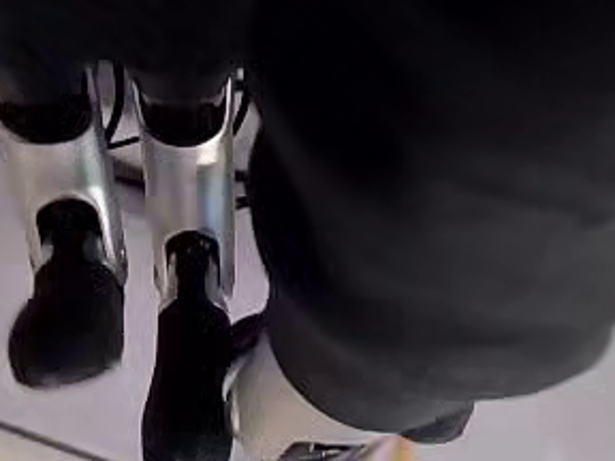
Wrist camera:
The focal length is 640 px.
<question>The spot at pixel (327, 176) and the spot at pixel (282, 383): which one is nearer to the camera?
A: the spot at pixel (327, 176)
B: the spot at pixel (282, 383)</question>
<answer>A</answer>
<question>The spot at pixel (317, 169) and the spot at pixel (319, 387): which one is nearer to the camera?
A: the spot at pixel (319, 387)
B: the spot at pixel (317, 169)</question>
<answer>B</answer>
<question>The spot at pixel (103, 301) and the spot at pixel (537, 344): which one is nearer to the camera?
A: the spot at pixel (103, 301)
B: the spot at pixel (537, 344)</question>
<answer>B</answer>
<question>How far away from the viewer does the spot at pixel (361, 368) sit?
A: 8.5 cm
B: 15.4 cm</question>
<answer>A</answer>
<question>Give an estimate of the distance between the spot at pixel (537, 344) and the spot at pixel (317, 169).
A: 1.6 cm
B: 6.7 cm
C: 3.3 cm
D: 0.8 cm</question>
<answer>C</answer>
